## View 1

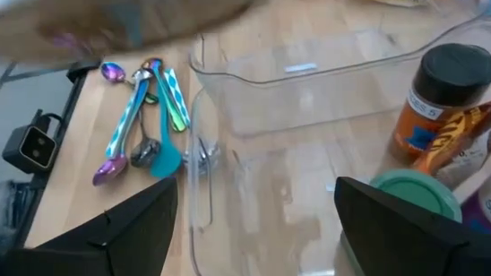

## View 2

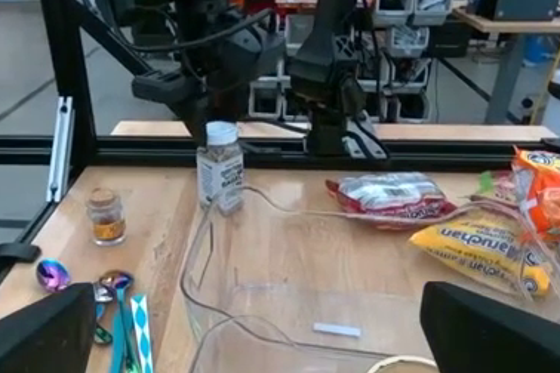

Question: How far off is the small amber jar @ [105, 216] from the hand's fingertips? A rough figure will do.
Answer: 45 centimetres in a straight line.

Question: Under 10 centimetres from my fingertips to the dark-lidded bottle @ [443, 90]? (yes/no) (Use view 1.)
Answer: No

